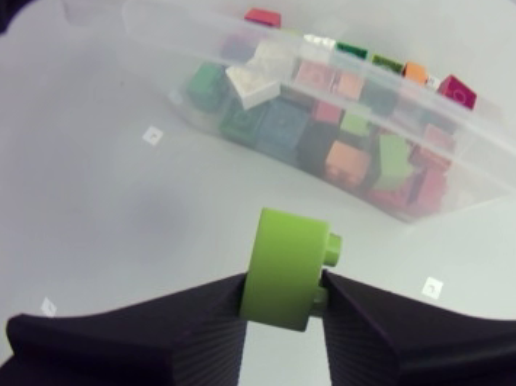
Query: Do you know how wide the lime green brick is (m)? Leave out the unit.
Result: 0.02
